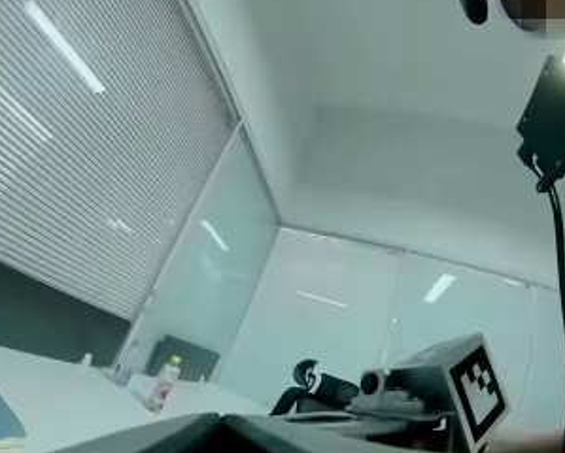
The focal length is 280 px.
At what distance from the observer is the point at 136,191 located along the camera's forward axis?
1084mm

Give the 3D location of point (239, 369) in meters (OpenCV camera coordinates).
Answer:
(-0.320, 1.148, 2.092)

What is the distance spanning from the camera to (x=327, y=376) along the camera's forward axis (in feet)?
5.295

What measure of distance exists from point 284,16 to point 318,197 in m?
1.565

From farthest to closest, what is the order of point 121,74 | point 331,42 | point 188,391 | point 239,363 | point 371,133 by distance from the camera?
point 371,133, point 331,42, point 239,363, point 188,391, point 121,74

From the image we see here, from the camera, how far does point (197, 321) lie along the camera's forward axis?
1635 millimetres

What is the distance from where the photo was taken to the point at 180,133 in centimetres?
128.6

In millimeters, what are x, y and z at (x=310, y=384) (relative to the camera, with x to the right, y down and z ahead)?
(201, 938, 1573)

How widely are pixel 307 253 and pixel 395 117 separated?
1.842 metres

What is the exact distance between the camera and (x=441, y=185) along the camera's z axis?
2636 mm

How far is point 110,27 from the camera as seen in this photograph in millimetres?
827

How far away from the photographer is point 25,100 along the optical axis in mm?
604

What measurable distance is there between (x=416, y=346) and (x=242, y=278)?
1.450 m

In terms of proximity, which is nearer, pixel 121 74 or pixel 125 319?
pixel 121 74

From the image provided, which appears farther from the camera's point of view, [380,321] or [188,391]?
[380,321]

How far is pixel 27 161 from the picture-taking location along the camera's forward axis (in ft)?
2.101

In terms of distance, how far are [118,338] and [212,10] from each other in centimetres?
166.7

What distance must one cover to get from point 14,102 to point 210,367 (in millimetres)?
1951

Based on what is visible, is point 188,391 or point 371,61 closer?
point 188,391

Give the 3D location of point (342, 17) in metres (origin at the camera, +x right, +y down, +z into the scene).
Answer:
(0.543, -1.689, 2.143)

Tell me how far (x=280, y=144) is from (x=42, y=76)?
183.6 centimetres

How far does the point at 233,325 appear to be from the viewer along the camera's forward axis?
2.133 metres

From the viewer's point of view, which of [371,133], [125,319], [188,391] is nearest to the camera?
[125,319]
